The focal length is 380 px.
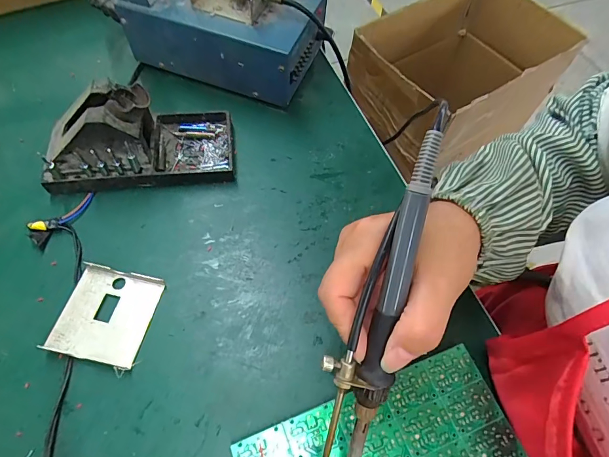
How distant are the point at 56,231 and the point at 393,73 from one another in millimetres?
645

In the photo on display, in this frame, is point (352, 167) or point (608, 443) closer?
point (608, 443)

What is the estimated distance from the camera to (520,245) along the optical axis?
0.807 ft

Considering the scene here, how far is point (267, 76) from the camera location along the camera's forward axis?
379 mm

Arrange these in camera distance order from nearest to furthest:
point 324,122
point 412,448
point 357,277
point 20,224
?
point 357,277 → point 412,448 → point 20,224 → point 324,122

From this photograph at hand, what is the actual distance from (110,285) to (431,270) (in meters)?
0.244

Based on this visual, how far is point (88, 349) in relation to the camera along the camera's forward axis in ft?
0.894

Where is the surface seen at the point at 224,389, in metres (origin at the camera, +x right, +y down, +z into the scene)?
(-0.057, 0.115, 0.271)

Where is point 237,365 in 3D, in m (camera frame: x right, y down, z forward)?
(-0.049, 0.100, 0.280)

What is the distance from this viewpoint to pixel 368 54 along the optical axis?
31.18 inches

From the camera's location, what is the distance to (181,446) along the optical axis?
252 millimetres

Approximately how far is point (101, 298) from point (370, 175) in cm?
25.7

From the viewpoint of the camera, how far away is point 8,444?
0.816 feet

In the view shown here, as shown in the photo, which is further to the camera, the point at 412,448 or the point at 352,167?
the point at 352,167

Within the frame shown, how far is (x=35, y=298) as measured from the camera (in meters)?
0.294

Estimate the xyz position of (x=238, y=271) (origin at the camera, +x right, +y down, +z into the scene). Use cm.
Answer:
(-5.5, 3.6, 31.5)

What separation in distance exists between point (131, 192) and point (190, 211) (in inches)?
2.39

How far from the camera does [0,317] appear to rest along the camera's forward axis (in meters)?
0.287

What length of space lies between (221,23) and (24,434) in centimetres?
37.1

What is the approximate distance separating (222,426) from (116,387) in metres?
0.080

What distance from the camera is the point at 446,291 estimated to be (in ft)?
0.652

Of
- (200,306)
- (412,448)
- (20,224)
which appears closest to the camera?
(412,448)

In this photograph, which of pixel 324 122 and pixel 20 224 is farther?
pixel 324 122
